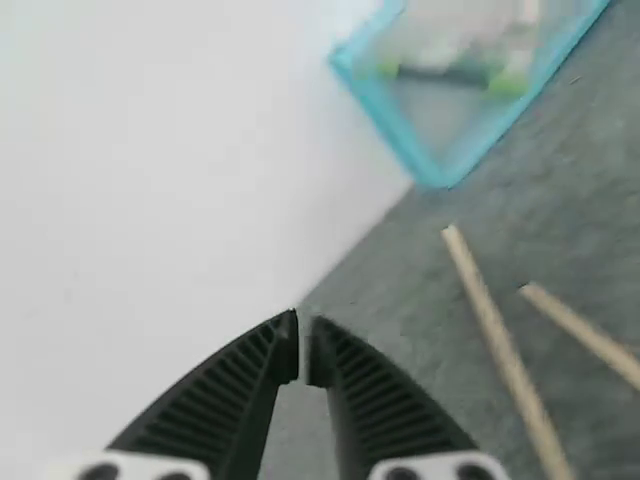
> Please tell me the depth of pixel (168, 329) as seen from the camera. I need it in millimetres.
296 mm
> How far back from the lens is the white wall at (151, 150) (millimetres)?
246 mm
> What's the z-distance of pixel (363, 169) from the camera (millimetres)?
312 mm
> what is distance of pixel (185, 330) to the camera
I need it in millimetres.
302 mm
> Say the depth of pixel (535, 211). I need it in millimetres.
261 mm
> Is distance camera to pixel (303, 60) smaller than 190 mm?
no
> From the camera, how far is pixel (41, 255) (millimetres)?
243 mm
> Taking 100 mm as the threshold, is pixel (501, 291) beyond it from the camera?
yes
